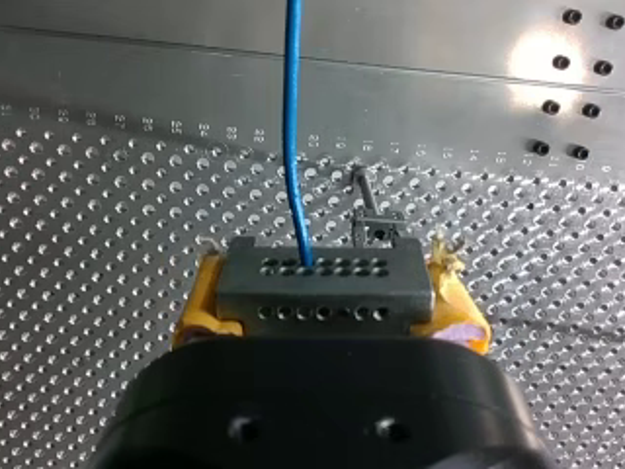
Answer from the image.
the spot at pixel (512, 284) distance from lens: 47 cm
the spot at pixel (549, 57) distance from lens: 41 cm
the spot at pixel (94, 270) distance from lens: 47 cm
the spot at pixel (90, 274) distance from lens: 47 cm
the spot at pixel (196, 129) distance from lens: 43 cm
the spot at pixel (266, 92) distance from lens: 42 cm
